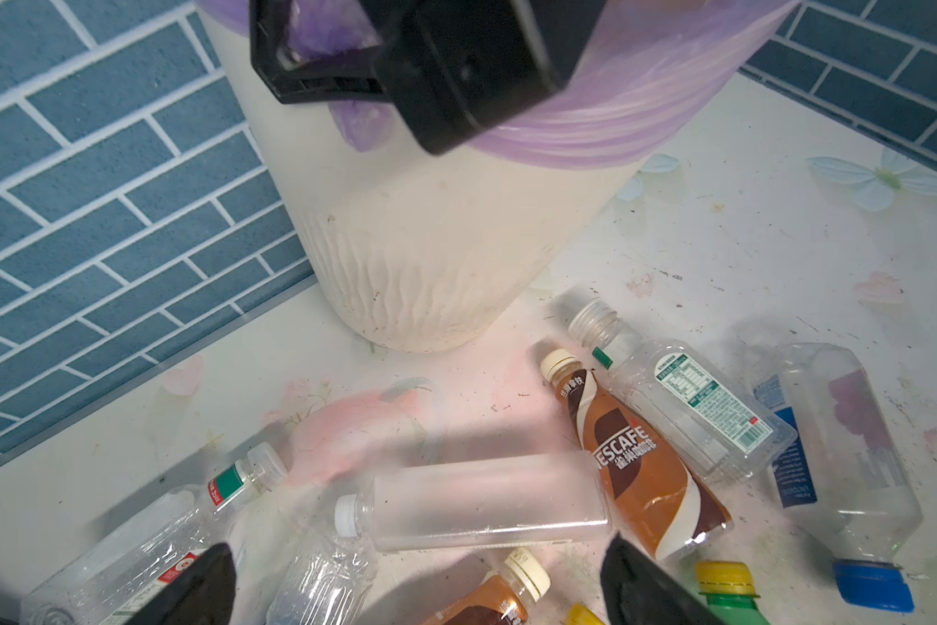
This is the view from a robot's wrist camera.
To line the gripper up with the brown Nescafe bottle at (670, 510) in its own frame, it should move 17.1 centimeters right and 11.7 centimeters down.
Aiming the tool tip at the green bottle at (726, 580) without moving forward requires 20.2 centimeters right and 14.9 centimeters down.
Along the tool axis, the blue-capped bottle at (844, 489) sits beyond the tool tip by 11.5 centimeters.
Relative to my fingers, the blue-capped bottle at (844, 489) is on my right.
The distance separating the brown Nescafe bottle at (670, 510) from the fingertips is 23.5 centimeters.
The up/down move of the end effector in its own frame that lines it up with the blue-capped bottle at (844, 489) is 10.4 centimeters down.
